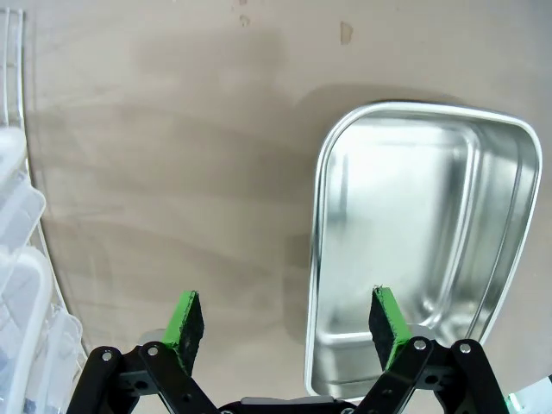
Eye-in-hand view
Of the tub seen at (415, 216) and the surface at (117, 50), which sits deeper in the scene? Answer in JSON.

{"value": "tub seen at (415, 216)"}

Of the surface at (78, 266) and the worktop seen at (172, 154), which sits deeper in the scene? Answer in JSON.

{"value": "surface at (78, 266)"}

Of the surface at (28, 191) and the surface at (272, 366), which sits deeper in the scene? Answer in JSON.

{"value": "surface at (272, 366)"}

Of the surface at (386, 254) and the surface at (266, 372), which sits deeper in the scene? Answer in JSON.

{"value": "surface at (266, 372)"}

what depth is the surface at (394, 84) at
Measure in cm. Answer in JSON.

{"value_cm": 15.8}

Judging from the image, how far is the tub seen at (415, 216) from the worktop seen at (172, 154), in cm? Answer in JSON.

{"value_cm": 15.4}

